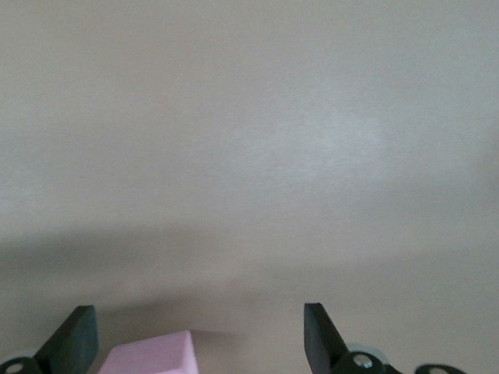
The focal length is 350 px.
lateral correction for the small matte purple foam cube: 1.3 in to the left
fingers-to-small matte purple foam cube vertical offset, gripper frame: 2.6 in down
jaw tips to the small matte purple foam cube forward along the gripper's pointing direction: 2.1 in
